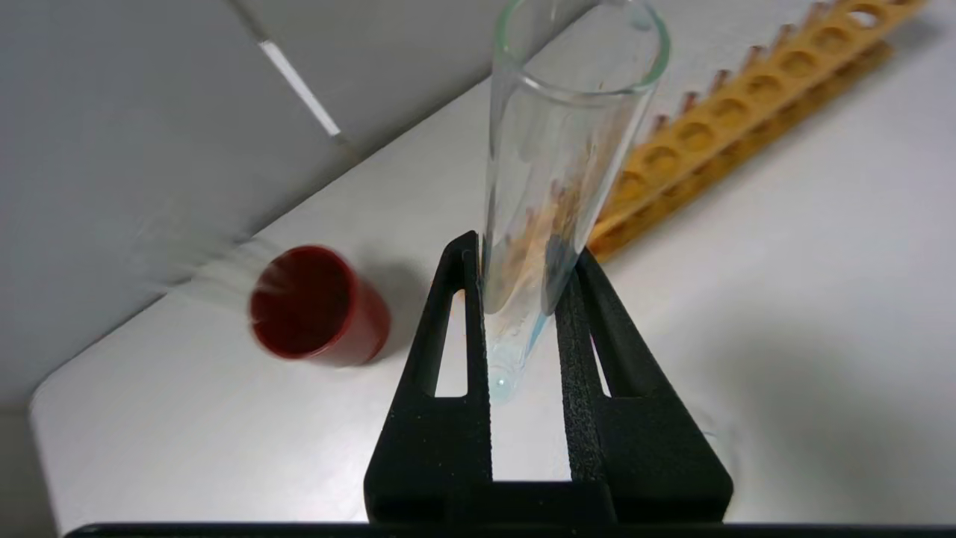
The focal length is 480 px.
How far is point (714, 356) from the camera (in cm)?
36.0
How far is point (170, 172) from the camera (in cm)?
36.8
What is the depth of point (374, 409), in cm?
39.1
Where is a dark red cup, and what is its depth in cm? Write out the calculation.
Pixel: (320, 316)
Edge pixels: (266, 268), (365, 361)
Size in the image = √((365 − 266)² + (361 − 268)²) = 136 px
Physical size ≈ 10.3 cm
Distance = focal length × physical size ÷ size in the image = 480 × 10.3 ÷ 136 = 36.4 cm
